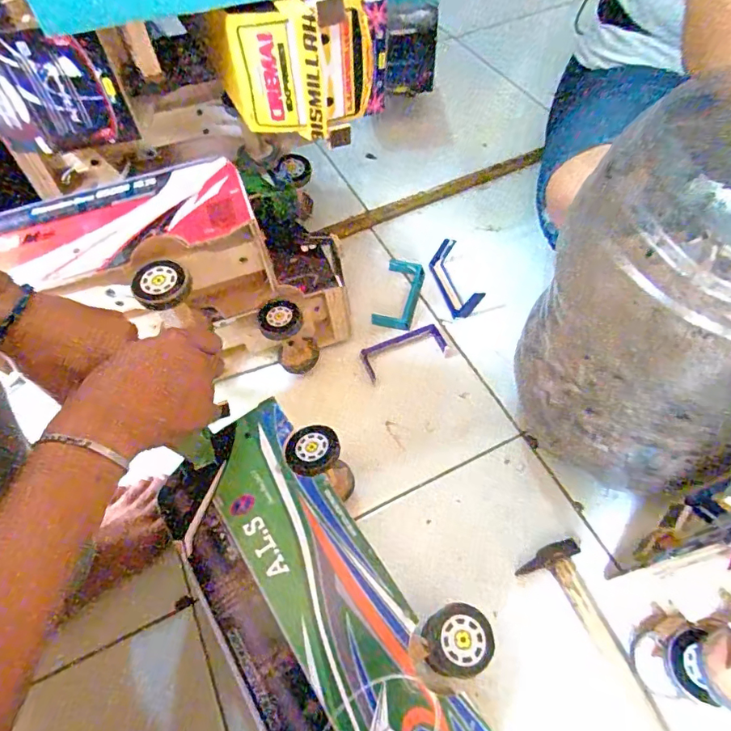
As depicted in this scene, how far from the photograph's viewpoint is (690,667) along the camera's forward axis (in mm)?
365

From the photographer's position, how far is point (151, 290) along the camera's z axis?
44.0 centimetres

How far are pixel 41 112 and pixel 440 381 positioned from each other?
49.5cm

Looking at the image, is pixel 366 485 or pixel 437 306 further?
pixel 437 306

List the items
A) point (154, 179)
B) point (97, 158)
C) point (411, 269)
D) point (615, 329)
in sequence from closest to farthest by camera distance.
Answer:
point (615, 329) → point (154, 179) → point (97, 158) → point (411, 269)

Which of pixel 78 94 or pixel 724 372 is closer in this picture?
pixel 724 372

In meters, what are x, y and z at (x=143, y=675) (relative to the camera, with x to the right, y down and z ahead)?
(-0.208, 0.291, 0.458)

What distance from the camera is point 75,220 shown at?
48.8cm

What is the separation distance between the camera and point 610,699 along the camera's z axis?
0.41m

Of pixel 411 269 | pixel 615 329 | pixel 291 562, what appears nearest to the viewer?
pixel 615 329

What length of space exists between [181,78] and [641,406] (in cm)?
55.4

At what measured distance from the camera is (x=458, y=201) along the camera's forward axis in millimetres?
789

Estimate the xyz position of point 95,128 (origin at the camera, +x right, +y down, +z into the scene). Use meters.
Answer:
(-0.261, -0.229, 0.474)

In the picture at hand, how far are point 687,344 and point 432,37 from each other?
63.7 cm

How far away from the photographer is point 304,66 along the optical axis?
0.43 m

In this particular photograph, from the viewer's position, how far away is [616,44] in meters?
0.66

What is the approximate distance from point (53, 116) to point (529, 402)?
533mm

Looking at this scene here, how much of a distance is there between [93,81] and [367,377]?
0.41 m

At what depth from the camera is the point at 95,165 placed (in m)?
0.57

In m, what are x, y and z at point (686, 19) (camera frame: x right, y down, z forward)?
(0.366, -0.394, 0.557)

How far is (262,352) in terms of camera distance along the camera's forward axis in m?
0.62

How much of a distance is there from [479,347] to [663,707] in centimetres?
39.7

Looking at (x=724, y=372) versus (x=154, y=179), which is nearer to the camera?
(x=724, y=372)
